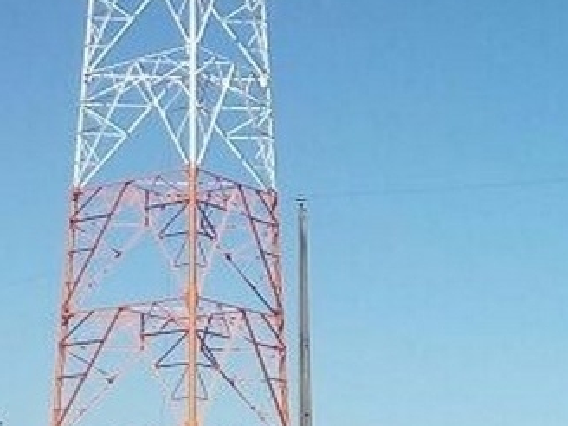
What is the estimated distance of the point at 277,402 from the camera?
44274 mm

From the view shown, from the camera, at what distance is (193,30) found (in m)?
43.5

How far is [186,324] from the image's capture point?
1686 inches

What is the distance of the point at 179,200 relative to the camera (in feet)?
142

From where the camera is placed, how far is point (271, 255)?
44.5 meters
